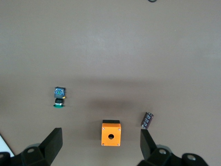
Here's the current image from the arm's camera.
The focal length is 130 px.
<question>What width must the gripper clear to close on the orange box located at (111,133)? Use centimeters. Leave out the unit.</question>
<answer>7.3</answer>
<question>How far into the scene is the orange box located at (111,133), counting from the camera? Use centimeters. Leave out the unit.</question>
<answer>50.0</answer>
